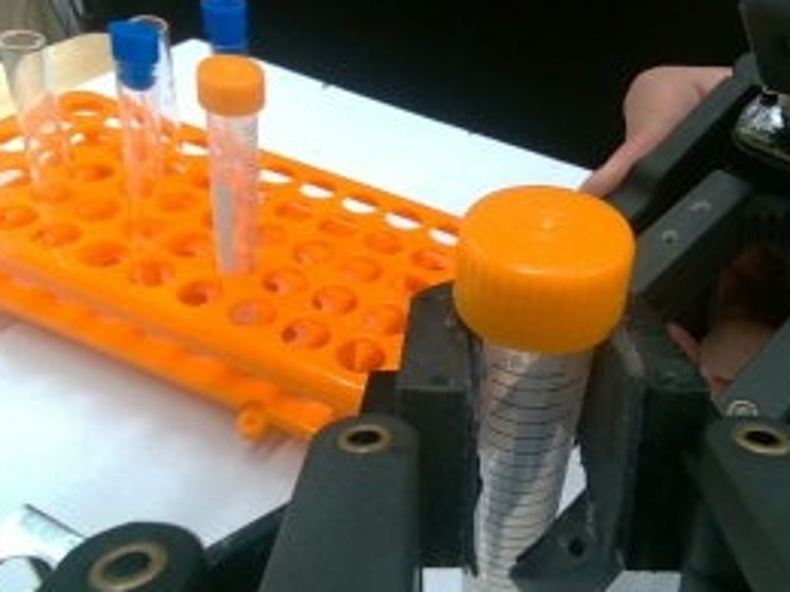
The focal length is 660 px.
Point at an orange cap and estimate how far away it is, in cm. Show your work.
Location: (548, 241)
Edge pixels: (458, 253), (626, 284)
Size in the image = √((626 − 458)² + (284 − 253)²) = 171 px
Actual size ≈ 2.2 cm
Distance from the camera = focal length × actual size / size in the image = 660 × 2.2 / 171 = 8.5 cm
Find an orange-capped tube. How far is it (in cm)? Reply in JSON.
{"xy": [229, 74], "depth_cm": 20.5}
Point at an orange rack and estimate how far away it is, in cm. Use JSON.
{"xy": [274, 335], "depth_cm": 23.9}
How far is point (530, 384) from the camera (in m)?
0.09
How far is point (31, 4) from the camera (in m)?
1.50
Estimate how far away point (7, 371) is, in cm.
26.9
